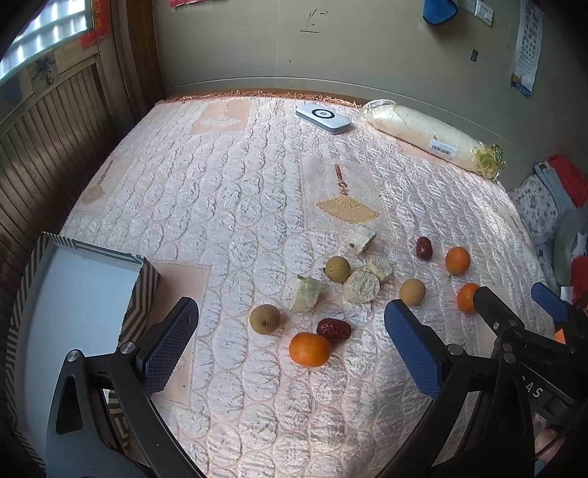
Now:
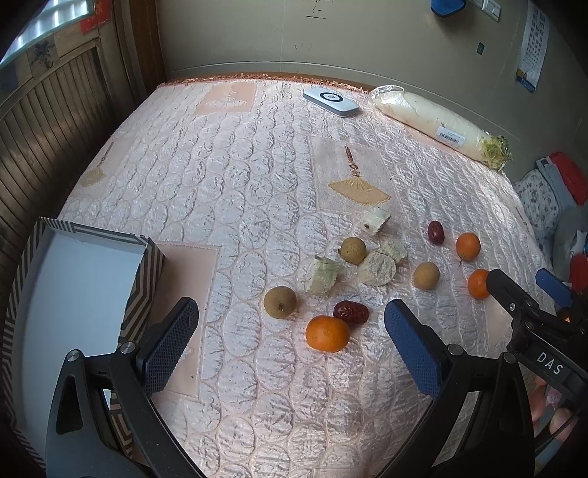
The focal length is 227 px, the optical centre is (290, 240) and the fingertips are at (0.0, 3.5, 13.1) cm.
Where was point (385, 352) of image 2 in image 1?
[369, 367]
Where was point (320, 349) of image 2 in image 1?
[303, 364]
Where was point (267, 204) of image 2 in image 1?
[256, 225]
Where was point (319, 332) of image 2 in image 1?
[300, 348]
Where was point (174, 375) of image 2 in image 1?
[167, 385]
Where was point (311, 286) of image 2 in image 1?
[294, 304]
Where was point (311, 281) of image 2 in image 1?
[294, 300]
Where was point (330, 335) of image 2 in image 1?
[310, 351]
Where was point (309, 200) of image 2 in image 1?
[297, 220]
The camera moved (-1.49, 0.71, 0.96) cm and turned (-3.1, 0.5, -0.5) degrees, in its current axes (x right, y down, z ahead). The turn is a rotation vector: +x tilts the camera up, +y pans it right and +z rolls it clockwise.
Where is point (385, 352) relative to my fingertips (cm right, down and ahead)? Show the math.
Same point in image 1: (369, 367)
Lens distortion: too large to triangulate
Depth ≈ 16.3 cm
Right of the camera ≈ 8.1 cm
Down from the camera ≈ 9.5 cm
Offset = (right, down, depth) - fingertips = (8.1, 9.5, 16.3) - (0.0, 3.5, 13.1) = (8.1, 6.0, 3.2) cm
If I closed now, would that point be between the fingertips? no
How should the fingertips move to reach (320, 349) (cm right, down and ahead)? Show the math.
Same point in image 1: (303, 364)
Lens distortion: too large to triangulate
Depth ≈ 14.8 cm
Right of the camera ≈ 2.2 cm
Down from the camera ≈ 7.8 cm
Offset = (right, down, depth) - fingertips = (2.2, 7.8, 14.8) - (0.0, 3.5, 13.1) = (2.2, 4.3, 1.7) cm
If I closed now, would that point be between the fingertips? no
